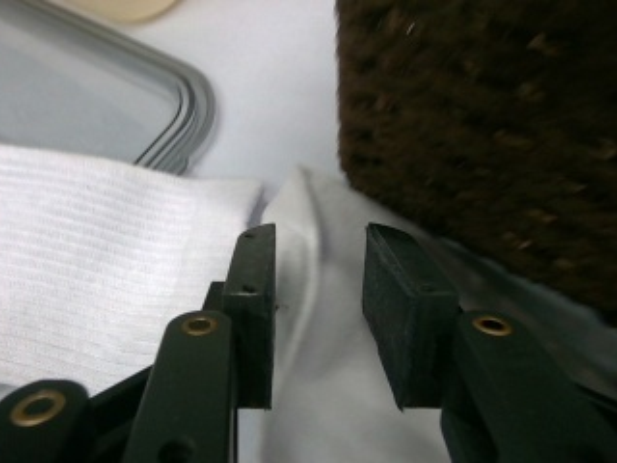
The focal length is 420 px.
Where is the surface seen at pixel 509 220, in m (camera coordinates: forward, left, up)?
(0.106, -0.050, 0.003)

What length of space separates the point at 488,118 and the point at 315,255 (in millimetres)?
62

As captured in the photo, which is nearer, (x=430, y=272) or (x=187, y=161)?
(x=430, y=272)

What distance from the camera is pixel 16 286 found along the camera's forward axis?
121 mm

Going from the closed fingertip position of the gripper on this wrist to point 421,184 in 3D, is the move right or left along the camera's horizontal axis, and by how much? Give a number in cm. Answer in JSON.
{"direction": "right", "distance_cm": 2.7}

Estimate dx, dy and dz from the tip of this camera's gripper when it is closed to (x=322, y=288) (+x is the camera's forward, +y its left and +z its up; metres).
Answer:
(0.011, -0.001, -0.010)

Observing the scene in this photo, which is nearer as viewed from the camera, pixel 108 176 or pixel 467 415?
pixel 467 415

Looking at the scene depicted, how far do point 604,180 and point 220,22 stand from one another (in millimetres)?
158

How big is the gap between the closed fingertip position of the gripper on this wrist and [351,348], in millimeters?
27

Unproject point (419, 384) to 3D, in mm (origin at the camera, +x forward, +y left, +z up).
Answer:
(76, -20, -27)

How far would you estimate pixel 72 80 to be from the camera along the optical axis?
0.167m

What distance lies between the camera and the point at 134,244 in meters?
0.128

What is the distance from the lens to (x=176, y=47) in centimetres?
17.4

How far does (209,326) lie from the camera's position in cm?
6.7

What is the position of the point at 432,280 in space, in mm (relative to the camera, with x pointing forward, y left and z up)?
(76, -22, -9)

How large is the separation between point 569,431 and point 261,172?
112 millimetres

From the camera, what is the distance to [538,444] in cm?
4.9

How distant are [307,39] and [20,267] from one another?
5.32 inches

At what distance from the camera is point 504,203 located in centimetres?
10.3

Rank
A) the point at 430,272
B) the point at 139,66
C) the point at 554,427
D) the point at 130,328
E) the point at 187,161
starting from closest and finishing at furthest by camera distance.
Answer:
1. the point at 554,427
2. the point at 430,272
3. the point at 130,328
4. the point at 187,161
5. the point at 139,66

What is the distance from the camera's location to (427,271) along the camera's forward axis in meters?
0.079

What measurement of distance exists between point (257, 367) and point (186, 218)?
0.073m

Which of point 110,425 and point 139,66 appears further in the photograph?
point 139,66

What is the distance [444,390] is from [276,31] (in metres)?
0.156

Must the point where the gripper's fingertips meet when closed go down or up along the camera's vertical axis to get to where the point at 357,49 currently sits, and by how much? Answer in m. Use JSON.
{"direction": "up", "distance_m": 0.045}

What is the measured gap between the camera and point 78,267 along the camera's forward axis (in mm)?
124

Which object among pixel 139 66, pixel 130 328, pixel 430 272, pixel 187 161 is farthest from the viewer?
pixel 139 66
